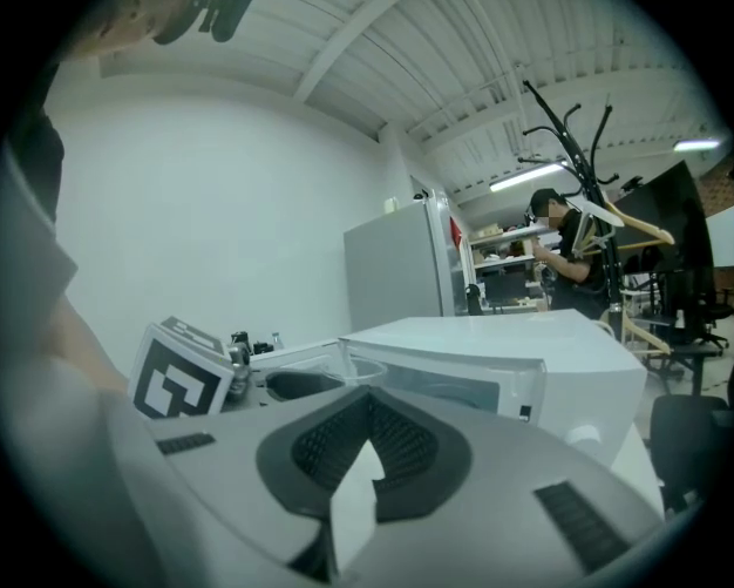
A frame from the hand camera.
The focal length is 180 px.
Query: Is point 267,264 more remote from the camera than point 524,305?
Result: Nope
Query: Is point 516,196 more remote from the camera than point 308,257?
Result: Yep
Query: Is point 239,252 more remote from the camera than point 371,188?
Result: Nope
